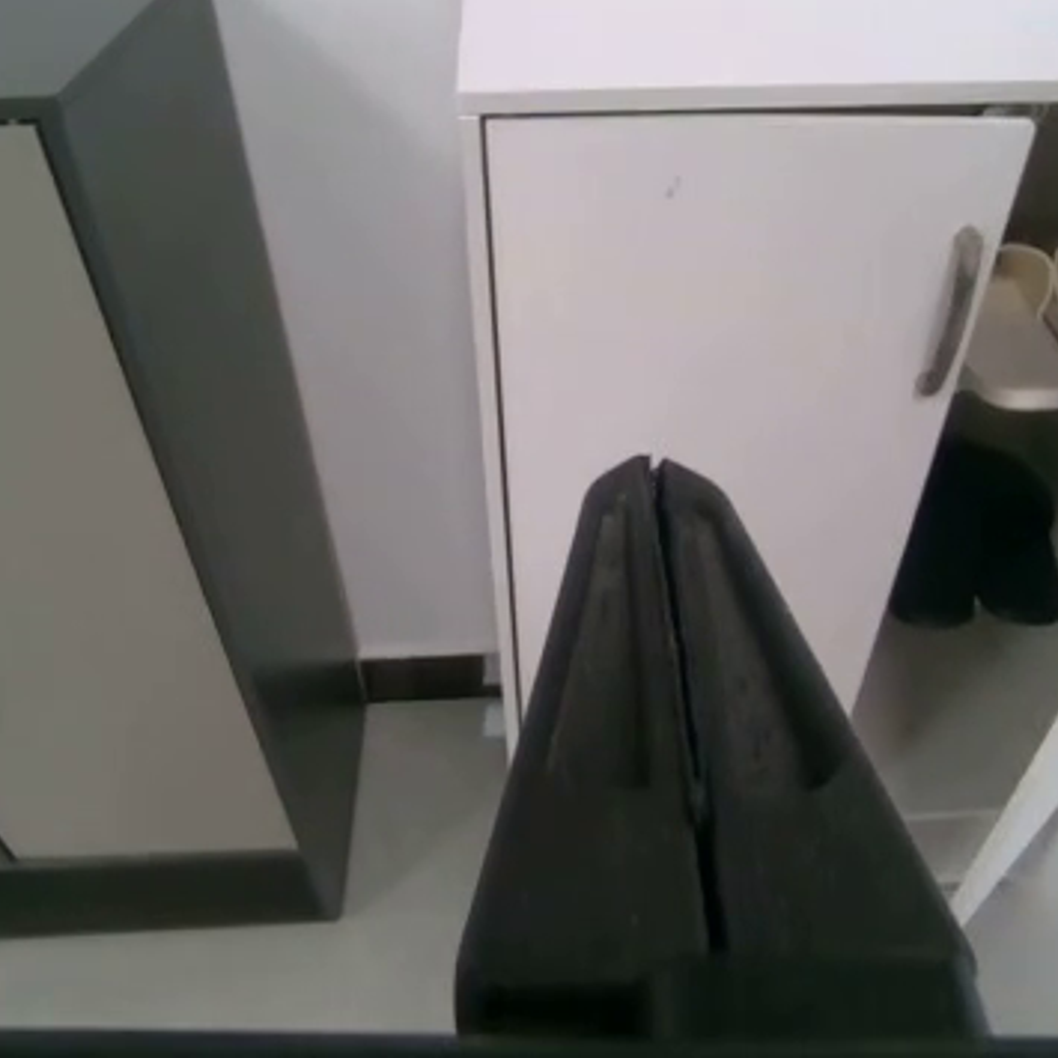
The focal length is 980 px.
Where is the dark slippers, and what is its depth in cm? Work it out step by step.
Location: (982, 537)
Endpoints: (977, 445), (977, 609)
Size in the image = 609 - 445 = 164 px
Physical size: about 13.7 cm
Depth = focal length * physical size / size in the image = 980 * 13.7 / 164 = 81.9 cm
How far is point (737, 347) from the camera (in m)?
0.599
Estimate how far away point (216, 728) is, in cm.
79.4
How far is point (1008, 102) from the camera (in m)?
0.504
